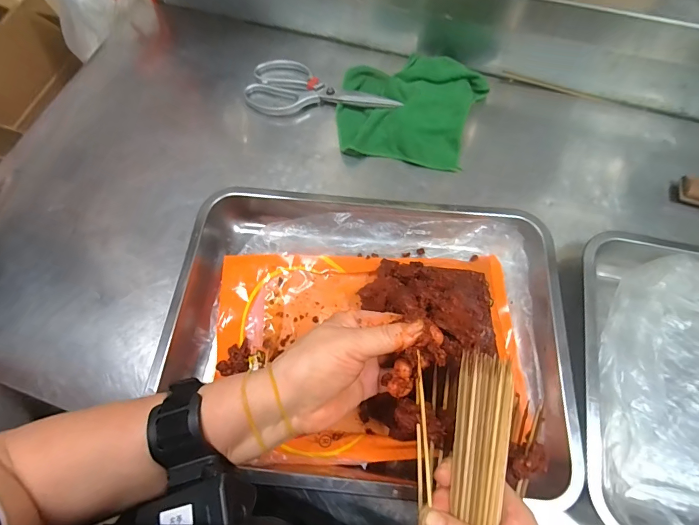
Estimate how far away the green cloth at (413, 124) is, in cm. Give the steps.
Endpoints: (342, 86), (489, 87)
Physical size ≈ 20.2 cm
Apparent size = √((489 − 342)² + (87 − 86)²) = 147 px
Focal length ≈ 380 px
Depth = focal length × physical size / apparent size = 380 × 20.2 / 147 = 52.2 cm
